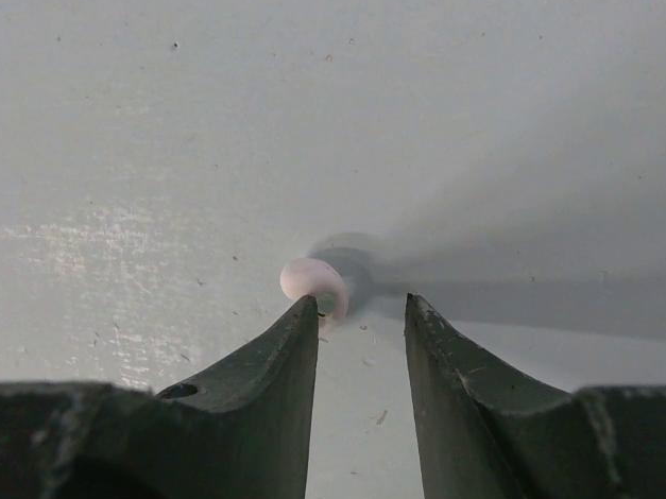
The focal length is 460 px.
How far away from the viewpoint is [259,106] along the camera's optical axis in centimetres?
14.9

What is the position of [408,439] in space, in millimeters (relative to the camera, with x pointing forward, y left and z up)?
(166, -28, -70)

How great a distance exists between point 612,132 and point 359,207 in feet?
0.245

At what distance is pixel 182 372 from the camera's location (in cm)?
19.5

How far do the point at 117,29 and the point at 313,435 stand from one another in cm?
16.4

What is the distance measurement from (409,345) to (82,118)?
0.145 metres

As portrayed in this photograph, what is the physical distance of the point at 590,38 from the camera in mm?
112

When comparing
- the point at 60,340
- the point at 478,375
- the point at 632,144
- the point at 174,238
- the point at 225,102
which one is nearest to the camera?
the point at 478,375

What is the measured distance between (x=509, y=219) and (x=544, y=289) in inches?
0.95

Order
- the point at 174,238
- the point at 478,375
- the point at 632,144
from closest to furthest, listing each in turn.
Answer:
the point at 478,375 < the point at 632,144 < the point at 174,238

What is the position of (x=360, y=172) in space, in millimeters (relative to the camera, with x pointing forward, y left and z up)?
(144, -9, 24)

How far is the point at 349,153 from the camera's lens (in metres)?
0.143

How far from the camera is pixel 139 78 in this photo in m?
0.161

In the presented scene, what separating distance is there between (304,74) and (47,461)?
0.129 m

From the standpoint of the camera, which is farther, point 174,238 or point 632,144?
point 174,238

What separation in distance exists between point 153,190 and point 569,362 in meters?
0.155

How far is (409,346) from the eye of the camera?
0.434ft

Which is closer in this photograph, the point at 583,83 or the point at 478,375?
the point at 478,375

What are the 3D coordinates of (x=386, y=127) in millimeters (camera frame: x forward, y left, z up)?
(137, -16, 37)

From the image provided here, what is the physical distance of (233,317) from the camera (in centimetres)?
17.7

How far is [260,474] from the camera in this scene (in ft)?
0.218

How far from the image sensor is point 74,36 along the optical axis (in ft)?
0.543

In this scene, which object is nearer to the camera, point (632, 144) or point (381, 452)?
point (632, 144)
